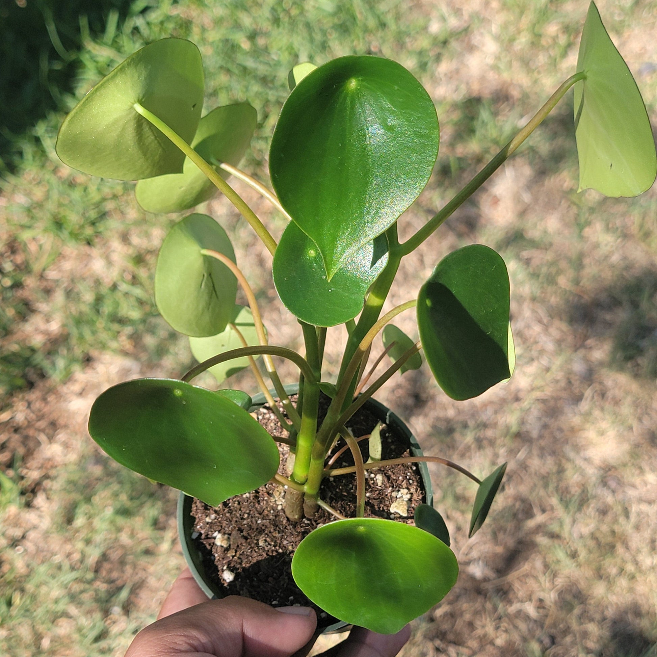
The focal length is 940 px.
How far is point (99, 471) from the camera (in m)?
0.547
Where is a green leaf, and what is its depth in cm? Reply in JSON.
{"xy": [352, 152], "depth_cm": 27.9}
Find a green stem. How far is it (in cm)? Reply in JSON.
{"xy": [489, 167], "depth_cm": 29.8}
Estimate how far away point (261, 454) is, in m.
0.303
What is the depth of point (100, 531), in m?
0.532
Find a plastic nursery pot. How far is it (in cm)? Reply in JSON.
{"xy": [187, 500], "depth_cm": 40.9}
